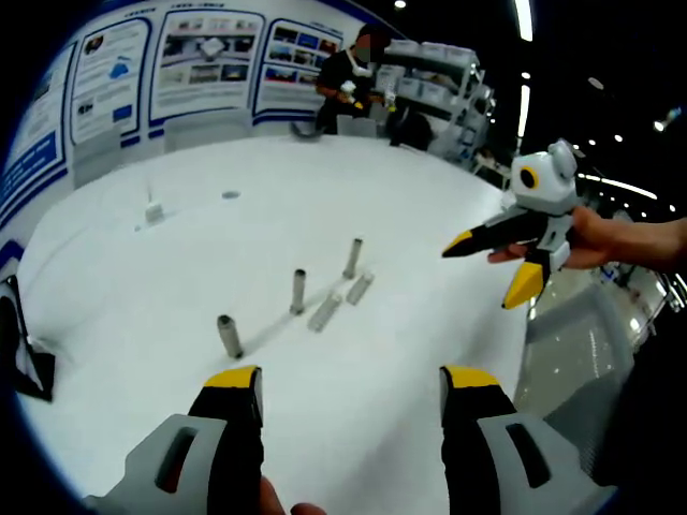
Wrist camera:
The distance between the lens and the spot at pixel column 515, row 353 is 25 centimeters.
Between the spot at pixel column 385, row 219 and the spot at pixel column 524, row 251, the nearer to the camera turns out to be the spot at pixel column 524, row 251.
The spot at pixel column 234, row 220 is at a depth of 35 centimeters.
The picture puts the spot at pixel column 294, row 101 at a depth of 192 centimeters.
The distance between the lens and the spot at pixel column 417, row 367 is 22 centimeters.
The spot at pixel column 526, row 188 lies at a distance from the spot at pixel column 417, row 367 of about 23 centimeters.
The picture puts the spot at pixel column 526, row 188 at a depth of 18 centimeters.
